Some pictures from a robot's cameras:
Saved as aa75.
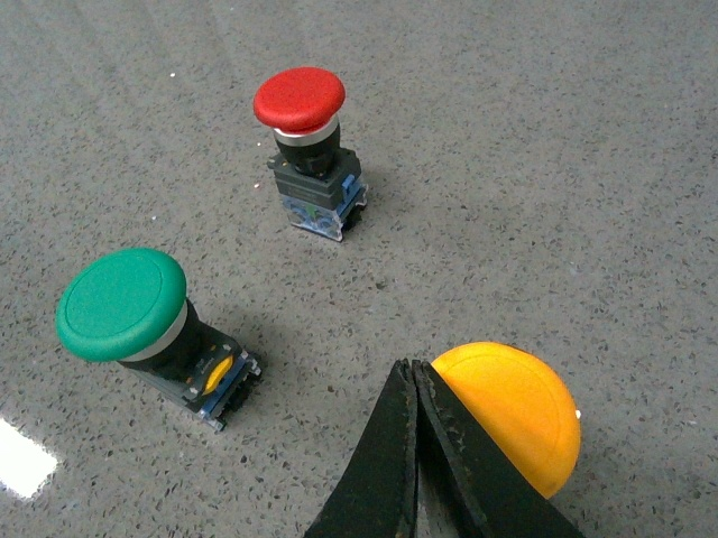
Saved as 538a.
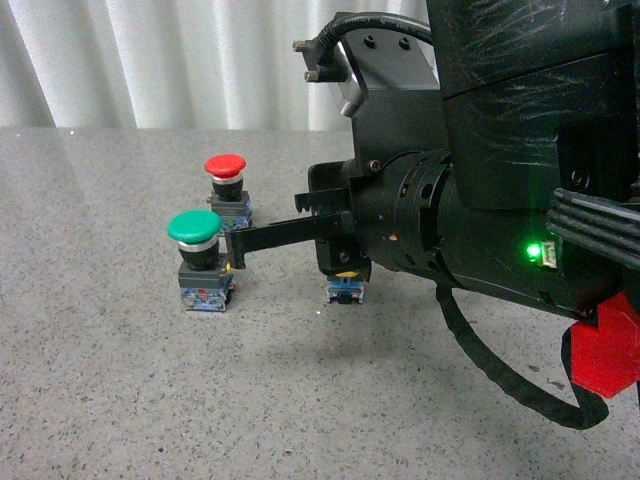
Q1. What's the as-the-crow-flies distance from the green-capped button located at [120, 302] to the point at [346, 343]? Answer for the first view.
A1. 9.9 centimeters.

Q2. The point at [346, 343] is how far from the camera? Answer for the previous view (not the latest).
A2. 20.0 centimeters.

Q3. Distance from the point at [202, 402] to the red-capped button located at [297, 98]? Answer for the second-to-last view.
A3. 12.2 centimeters.

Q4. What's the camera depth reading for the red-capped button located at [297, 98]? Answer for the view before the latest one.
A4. 17.8 centimeters.

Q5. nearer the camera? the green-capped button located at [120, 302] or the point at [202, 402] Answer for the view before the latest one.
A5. The green-capped button located at [120, 302].

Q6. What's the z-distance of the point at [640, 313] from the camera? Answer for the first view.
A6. 19.3 centimeters.

